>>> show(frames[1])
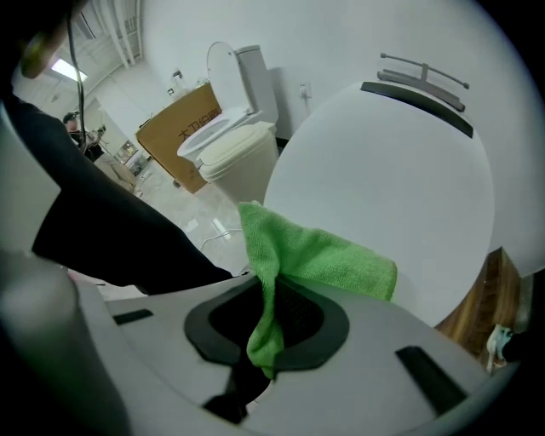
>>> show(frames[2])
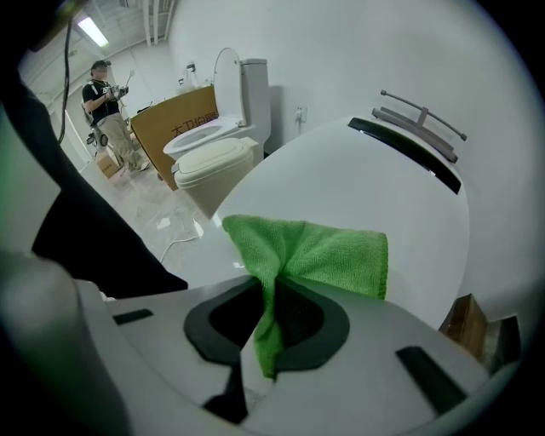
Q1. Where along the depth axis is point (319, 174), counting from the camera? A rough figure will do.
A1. 7 in

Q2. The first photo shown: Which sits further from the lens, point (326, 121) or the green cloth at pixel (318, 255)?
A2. point (326, 121)

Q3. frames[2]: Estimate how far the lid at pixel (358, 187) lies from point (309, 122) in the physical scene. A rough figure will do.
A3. 23 in

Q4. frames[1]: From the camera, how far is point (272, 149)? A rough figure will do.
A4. 17 in

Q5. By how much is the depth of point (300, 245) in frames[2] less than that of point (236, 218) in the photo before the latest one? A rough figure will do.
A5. 25 in

